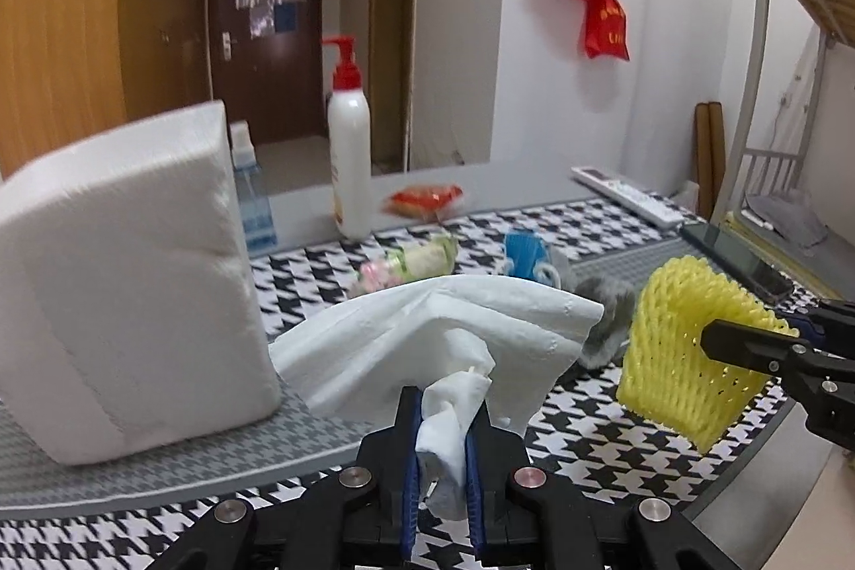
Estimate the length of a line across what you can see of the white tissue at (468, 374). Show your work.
Real span ≈ 7.0 cm
Opposite edges: (358, 297), (530, 418)
Apparent span = √((530 - 358)² + (418 - 297)²) = 210 px
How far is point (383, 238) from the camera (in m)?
0.406
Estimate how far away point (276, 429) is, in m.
0.217
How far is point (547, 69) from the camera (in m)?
1.337
